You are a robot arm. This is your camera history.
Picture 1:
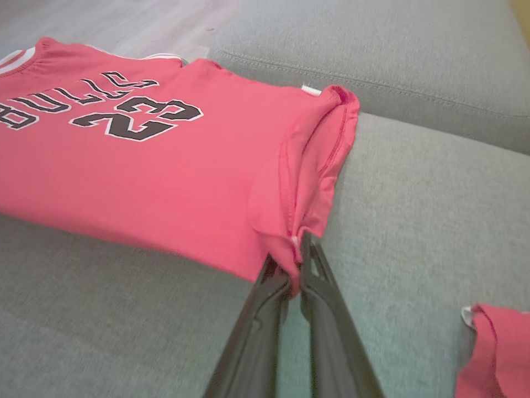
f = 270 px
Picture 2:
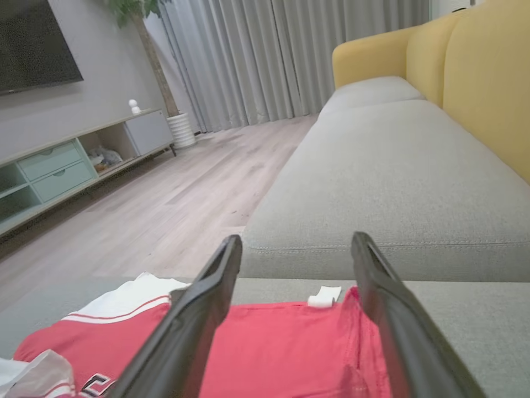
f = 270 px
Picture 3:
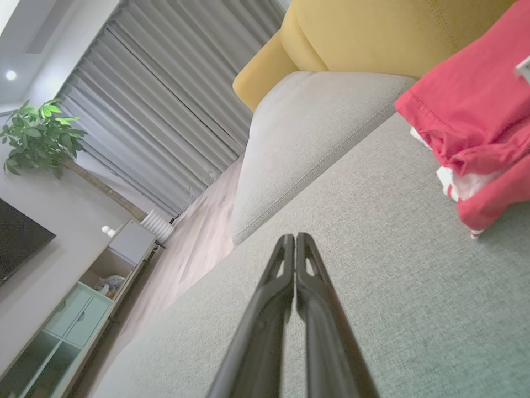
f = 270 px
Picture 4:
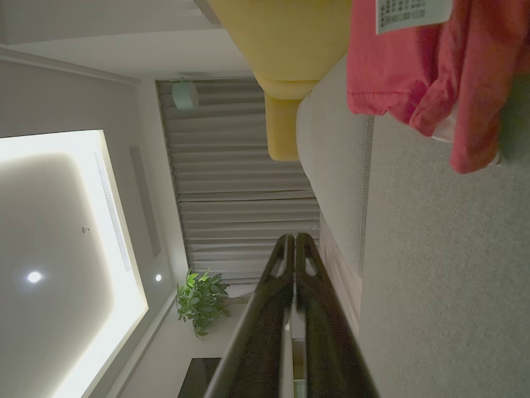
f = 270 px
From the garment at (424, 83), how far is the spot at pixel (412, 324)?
about 19.9 cm
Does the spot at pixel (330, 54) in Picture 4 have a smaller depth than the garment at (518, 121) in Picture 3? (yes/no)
no
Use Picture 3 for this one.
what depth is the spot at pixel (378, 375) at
about 13.9 cm
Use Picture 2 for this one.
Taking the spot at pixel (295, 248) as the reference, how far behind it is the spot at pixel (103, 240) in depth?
about 107.8 cm
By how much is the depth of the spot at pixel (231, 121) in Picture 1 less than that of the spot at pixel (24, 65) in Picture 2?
177.4 cm
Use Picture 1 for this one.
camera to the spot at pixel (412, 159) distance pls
about 23.6 cm
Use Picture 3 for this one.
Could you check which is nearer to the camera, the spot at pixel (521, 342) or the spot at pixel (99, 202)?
the spot at pixel (521, 342)
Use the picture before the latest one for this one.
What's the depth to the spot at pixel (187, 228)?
about 298.1 cm
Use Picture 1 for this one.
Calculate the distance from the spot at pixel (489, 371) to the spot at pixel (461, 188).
about 14.6 cm
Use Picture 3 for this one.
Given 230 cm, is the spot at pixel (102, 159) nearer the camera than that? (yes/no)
no
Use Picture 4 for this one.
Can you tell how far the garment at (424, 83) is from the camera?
about 14.7 cm
